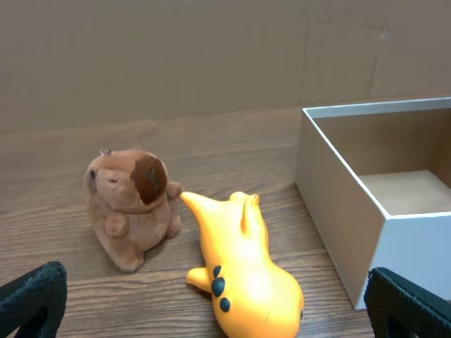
In which horizontal direction in the image should the gripper be moved to increase its clearance from the brown plush toy seen at (131, 192)?
right
Going by the image alone, is the brown plush toy seen at (131, 192) on the right or the left of the yellow toy seen at (254, 289)?
left
In the photo, which way is away from the yellow toy seen at (254, 289) for the gripper, vertically speaking?
up
Down or up in the picture: which way must the yellow toy seen at (254, 289) go to end up at the brown plush toy seen at (131, 192)?
up
